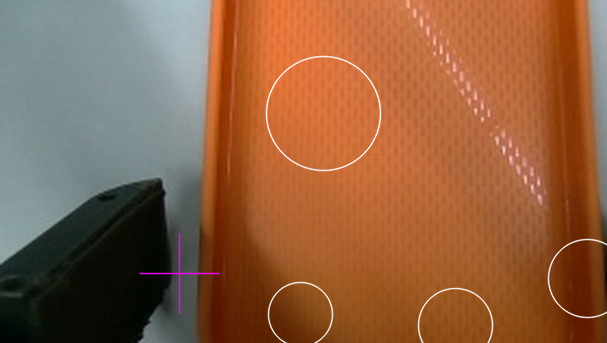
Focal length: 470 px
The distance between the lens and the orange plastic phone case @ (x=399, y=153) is 9.4 centimeters.
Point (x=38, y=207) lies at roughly 10.2 centimeters from the camera.
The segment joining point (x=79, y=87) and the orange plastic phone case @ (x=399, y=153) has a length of 7.0 centimeters.
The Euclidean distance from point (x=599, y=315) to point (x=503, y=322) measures 1.7 centimeters.
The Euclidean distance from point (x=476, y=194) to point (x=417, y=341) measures 3.1 centimeters.
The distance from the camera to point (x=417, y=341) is 8.9 centimeters.
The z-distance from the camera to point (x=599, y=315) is 7.6 centimeters.
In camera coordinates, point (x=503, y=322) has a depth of 8.8 centimeters.
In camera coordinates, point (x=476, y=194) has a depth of 9.1 centimeters.
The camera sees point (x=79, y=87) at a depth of 10.5 centimeters.
